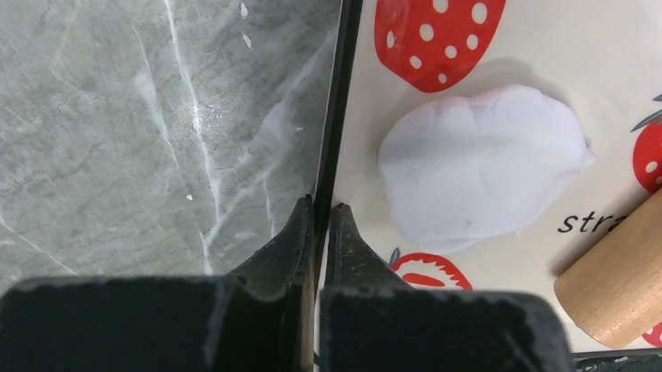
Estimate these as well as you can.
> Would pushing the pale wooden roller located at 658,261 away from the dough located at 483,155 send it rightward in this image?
yes
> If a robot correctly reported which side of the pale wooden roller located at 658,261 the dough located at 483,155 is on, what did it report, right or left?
left
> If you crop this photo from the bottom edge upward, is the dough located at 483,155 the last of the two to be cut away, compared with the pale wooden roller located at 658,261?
yes
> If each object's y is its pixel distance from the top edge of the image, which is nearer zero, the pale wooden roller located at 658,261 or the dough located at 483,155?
the dough
